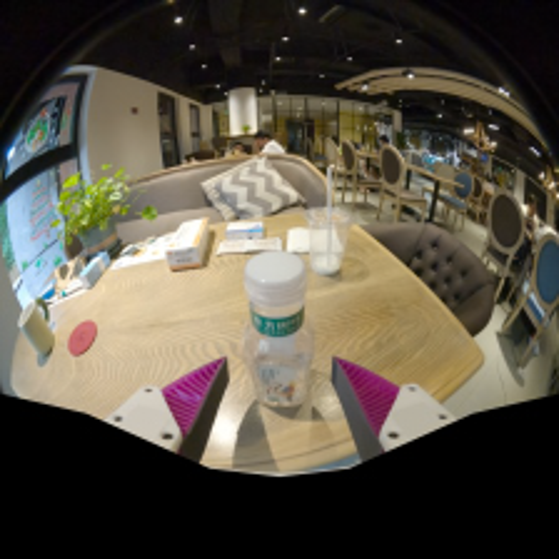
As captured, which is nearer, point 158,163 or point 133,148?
point 133,148

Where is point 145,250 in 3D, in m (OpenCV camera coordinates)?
(-0.373, -0.078, 0.522)

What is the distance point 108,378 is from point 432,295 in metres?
0.568

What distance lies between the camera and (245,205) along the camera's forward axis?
1178 mm

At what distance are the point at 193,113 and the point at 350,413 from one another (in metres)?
6.160

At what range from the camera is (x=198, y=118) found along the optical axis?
4.319 meters

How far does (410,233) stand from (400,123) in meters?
6.583

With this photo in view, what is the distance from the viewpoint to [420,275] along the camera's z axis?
0.749m

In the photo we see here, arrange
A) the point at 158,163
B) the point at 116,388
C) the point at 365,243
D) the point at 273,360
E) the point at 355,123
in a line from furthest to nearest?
the point at 355,123 → the point at 158,163 → the point at 365,243 → the point at 116,388 → the point at 273,360

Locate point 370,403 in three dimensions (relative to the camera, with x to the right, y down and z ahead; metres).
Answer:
(0.046, 0.063, 0.090)

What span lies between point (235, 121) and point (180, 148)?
143.0 cm

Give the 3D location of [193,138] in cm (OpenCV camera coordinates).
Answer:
(-211.9, -343.7, 421.2)

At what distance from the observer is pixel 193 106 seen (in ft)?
12.533

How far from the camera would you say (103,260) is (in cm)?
44.6

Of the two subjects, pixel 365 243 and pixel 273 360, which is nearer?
pixel 273 360

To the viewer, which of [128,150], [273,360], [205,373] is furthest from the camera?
[128,150]

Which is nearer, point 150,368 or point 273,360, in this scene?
point 273,360

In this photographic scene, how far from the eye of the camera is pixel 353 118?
15.846 ft

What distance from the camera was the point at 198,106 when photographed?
13.433 feet

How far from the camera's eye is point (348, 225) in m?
0.353

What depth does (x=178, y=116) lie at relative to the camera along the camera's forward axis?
125.31 inches

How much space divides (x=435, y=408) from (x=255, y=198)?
125.3cm

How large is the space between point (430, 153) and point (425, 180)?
136.6 cm
